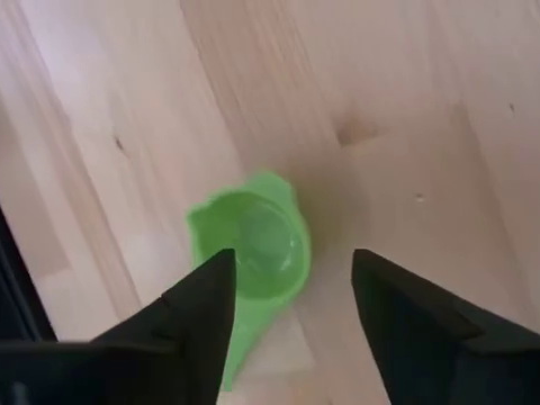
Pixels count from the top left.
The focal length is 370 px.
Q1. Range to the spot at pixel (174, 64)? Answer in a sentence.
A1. Relative to the camera, the spot at pixel (174, 64) sits at a depth of 174 millimeters.

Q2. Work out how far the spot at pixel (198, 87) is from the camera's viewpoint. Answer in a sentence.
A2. The spot at pixel (198, 87) appears at a camera distance of 172 millimeters.

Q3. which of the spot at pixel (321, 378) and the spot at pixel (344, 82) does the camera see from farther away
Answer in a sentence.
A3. Checking the spot at pixel (321, 378) against the spot at pixel (344, 82), the farther from the camera turns out to be the spot at pixel (321, 378).

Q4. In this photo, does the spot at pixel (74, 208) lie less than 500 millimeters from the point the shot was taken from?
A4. Yes

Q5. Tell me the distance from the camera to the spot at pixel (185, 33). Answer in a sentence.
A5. The camera is separated from the spot at pixel (185, 33) by 169 millimeters.

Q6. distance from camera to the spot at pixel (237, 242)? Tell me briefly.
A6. The depth of the spot at pixel (237, 242) is 172 millimeters.

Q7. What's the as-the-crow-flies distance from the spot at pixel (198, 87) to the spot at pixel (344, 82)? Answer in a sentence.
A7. Between the spot at pixel (198, 87) and the spot at pixel (344, 82), the distance is 70 millimeters.

